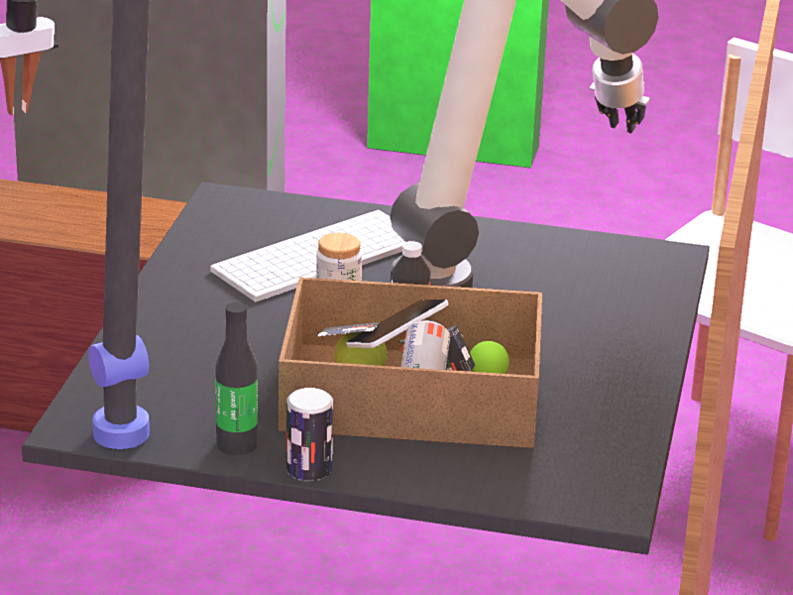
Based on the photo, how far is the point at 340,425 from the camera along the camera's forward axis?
329.3 centimetres

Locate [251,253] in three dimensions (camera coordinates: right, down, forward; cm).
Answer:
(-24.6, -7.5, 375.9)

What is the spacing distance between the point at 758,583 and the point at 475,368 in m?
1.184

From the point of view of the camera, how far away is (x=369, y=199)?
5752mm

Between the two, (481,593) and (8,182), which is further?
(8,182)

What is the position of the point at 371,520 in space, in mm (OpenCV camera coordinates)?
(-51, 449, 4487)

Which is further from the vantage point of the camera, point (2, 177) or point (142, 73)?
point (2, 177)

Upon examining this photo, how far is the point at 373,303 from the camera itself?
11.419 ft

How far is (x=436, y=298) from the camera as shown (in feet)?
11.377

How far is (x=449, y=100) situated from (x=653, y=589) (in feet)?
4.059

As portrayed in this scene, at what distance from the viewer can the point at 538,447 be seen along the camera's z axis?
10.783ft

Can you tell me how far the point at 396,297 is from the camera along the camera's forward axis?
11.389ft

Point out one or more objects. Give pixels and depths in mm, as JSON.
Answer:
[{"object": "phone", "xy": [397, 323], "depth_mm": 3359}, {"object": "can", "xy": [309, 434], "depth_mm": 3146}]

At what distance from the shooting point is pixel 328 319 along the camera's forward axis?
137.82 inches

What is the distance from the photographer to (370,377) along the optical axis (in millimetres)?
3249

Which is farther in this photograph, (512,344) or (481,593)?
(481,593)

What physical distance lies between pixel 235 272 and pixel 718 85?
307.7 centimetres

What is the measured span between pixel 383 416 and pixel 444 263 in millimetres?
431
